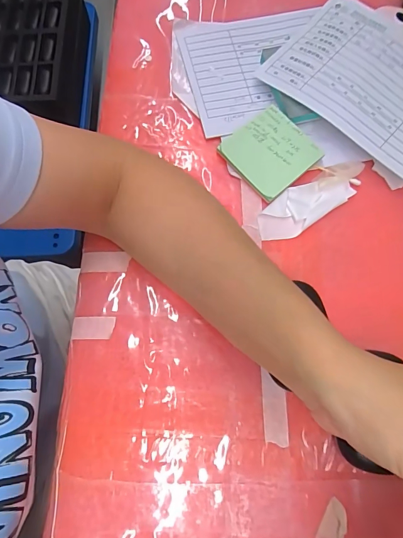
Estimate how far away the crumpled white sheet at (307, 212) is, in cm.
34.5
